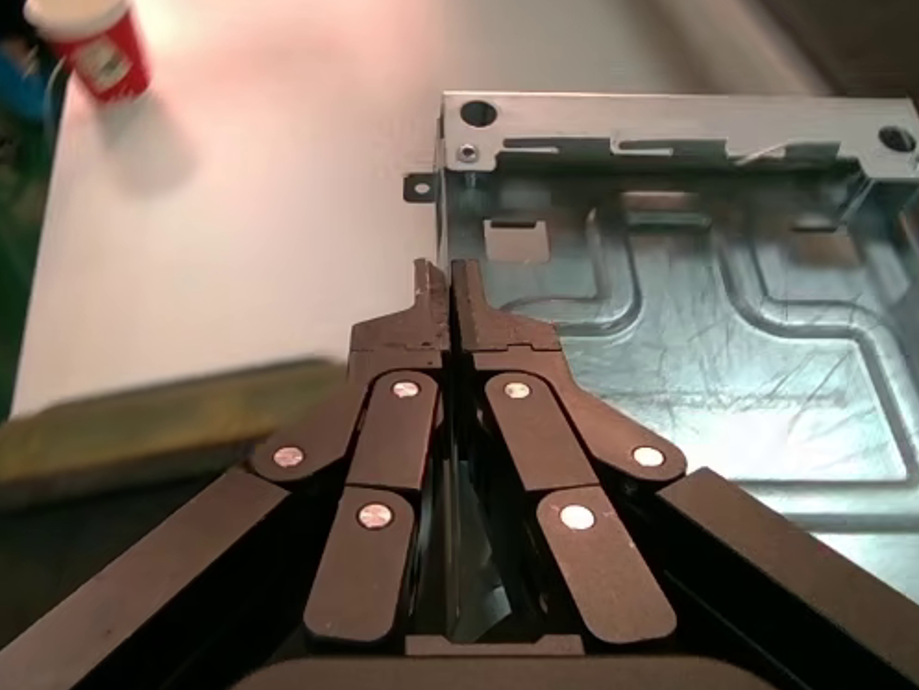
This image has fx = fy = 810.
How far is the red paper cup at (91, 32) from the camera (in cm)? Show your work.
Physical span ≈ 7.8 cm
Edge pixels: (47, 41), (136, 24)
Span in pixels = √((136 - 47)² + (41 - 24)²) = 91 px
Distance = focal length × physical span / span in pixels = 810 × 7.8 / 91 = 69.4 cm
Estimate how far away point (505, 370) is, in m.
0.120
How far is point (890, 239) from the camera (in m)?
0.189
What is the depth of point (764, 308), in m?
0.181
